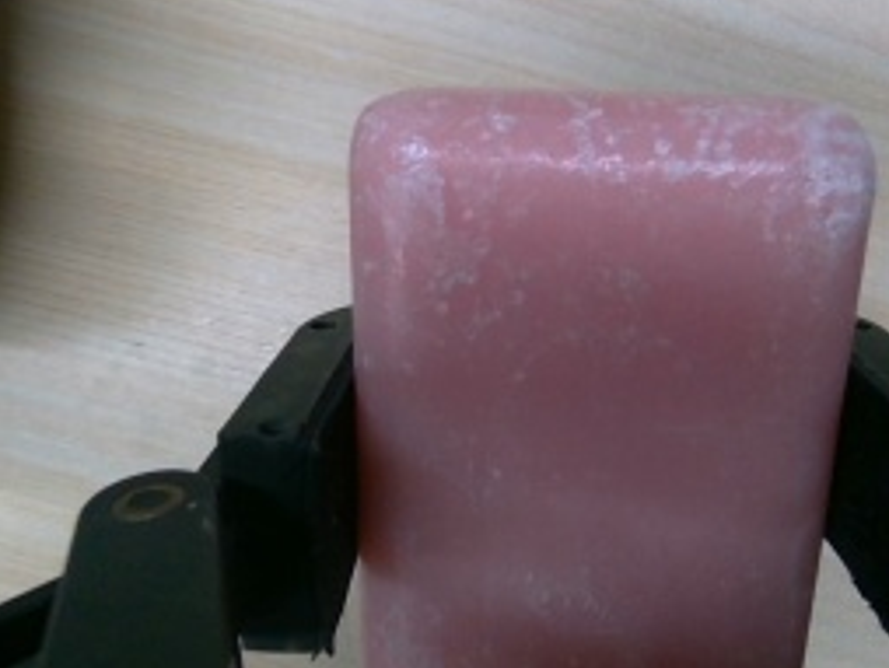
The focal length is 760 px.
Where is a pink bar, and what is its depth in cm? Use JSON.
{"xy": [610, 239], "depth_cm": 7.1}
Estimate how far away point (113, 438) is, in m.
0.17
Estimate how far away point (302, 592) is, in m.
0.07
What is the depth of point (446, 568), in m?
0.08
